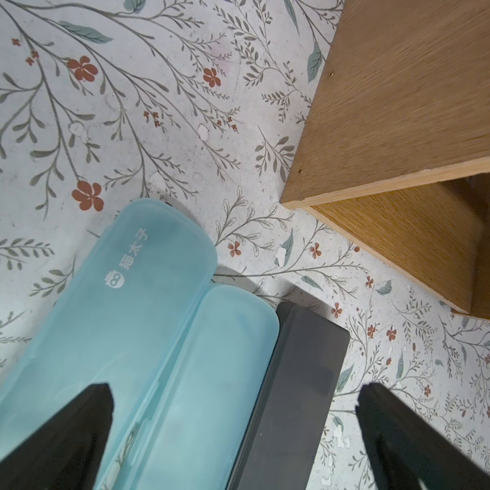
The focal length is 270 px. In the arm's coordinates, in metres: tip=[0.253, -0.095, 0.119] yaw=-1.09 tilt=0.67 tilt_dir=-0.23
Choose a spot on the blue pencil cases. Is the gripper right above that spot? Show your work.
Blue pencil cases: at (141, 306)
Going straight down, the gripper lands at: (170, 323)
Error right in the picture ≈ -0.019 m
Error up in the picture ≈ 0.013 m
Picture right, in the arm's axes = (cos(yaw), sin(yaw)) = (cos(-1.09), sin(-1.09)) = (0.462, -0.887)
Picture up, in the arm's axes = (-sin(yaw), cos(yaw)) = (0.887, 0.462)
Move = error right × picture right + error up × picture up = -0.019 × (0.462, -0.887) + 0.013 × (0.887, 0.462) = (0.003, 0.023) m
Goal = tip + move = (0.253, -0.095) + (0.003, 0.023) = (0.256, -0.072) m
Distance to move = √(0.003² + 0.023²) = 0.023 m
Lined up (within 0.02 m)? 0.023 ≥ 0.02, so no
